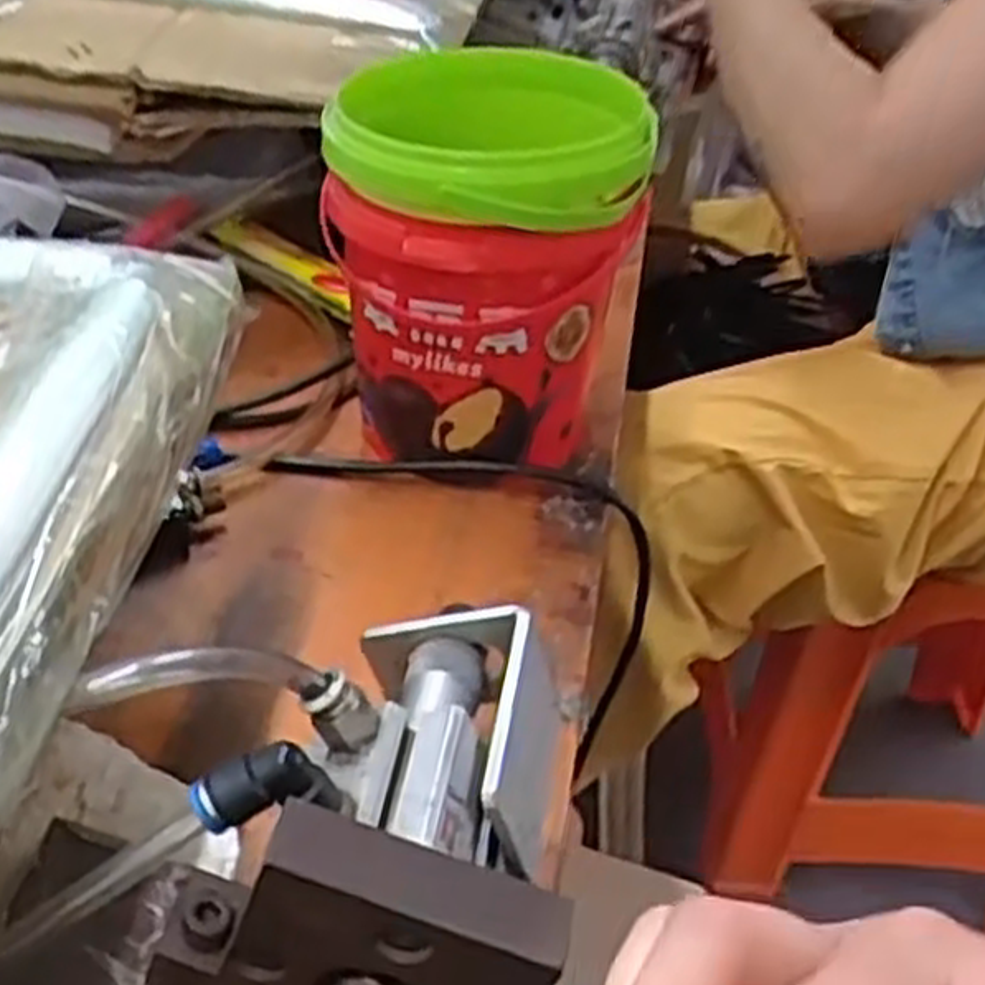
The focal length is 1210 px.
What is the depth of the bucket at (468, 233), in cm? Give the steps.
Opposite edges: (486, 47), (486, 461)
Actual span ≈ 18.9 cm
Span in the image = 461 - 47 = 414 px
Distance = focal length · actual span / span in the image = 1210 · 18.9 / 414 = 55.2 cm
